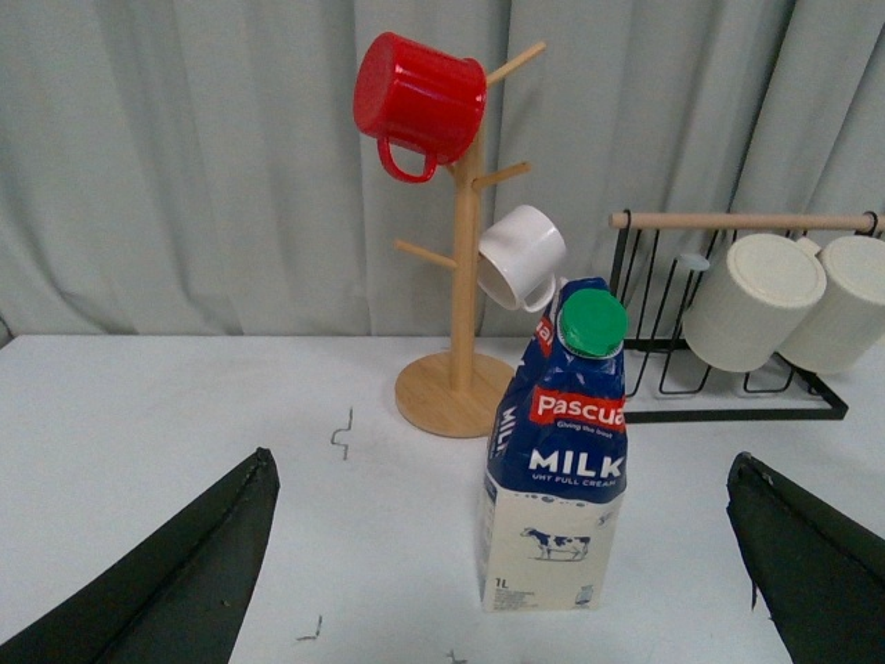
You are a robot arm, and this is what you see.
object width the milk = 7.2cm
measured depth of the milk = 27.2cm
